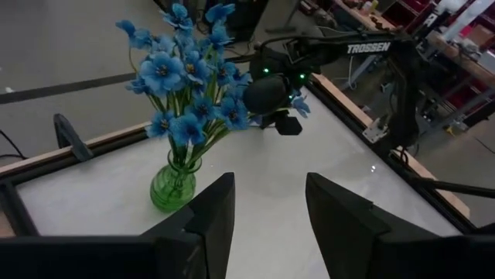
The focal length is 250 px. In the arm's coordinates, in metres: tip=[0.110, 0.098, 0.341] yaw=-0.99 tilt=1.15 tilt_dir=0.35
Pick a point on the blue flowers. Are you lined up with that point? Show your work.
Blue flowers: at (186, 85)
Where the gripper would land, going straight down: below the picture
Offset right in the picture ≈ -0.043 m
Offset up in the picture ≈ 0.143 m
Picture right, in the arm's axes = (cos(yaw), sin(yaw)) = (cos(-0.99), sin(-0.99)) = (0.549, -0.836)
Picture up, in the arm's axes = (-sin(yaw), cos(yaw)) = (0.836, 0.549)
Move = offset right * picture right + offset up * picture up = -0.043 * (0.549, -0.836) + 0.143 * (0.836, 0.549) = (0.096, 0.114) m
New position = tip + move = (0.110, 0.098) + (0.096, 0.114) = (0.206, 0.212) m
Length of the move = sqrt(0.096^2 + 0.114^2) = 0.149 m
Lined up (within 0.02 m)? 0.149 >= 0.02, so no
